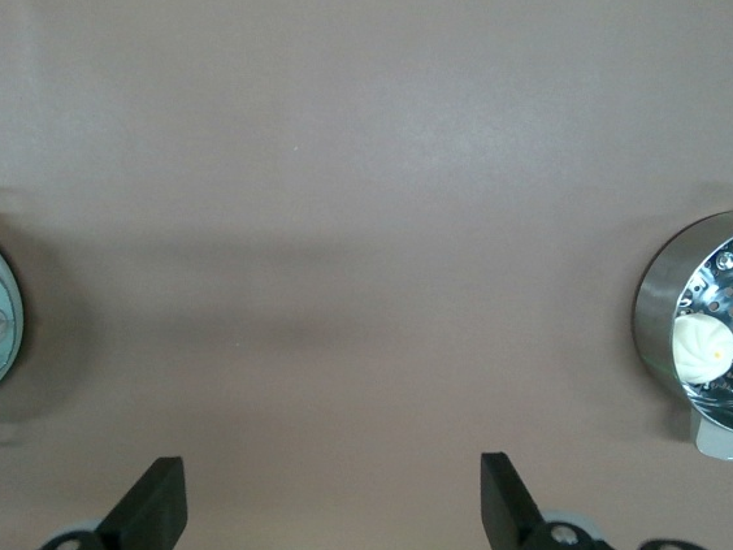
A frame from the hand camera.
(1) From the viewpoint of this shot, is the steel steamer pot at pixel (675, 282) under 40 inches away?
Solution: yes
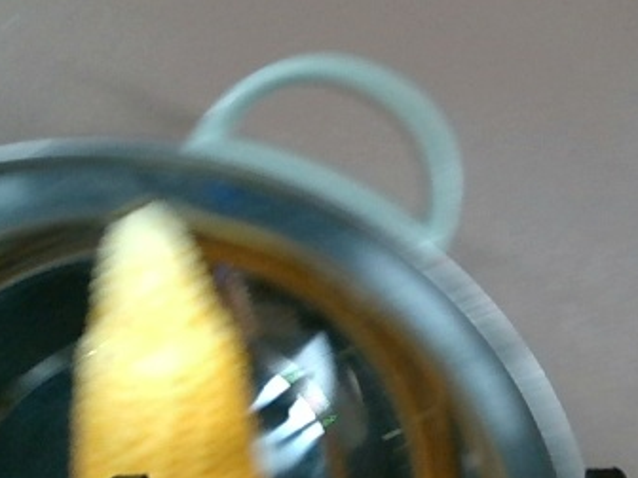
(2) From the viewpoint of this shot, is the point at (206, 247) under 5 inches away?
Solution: no
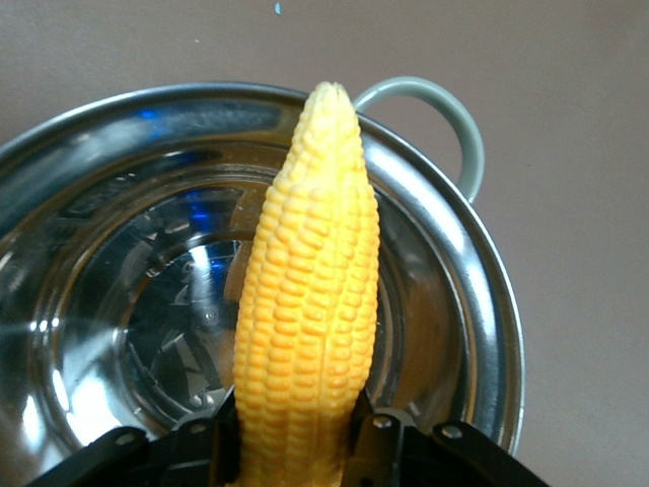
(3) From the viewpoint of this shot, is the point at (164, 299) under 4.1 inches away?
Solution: no
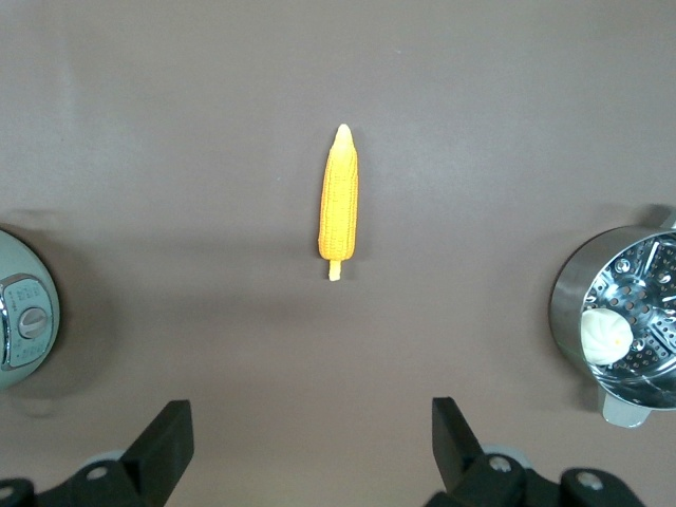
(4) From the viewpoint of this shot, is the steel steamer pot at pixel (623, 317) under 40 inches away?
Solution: yes
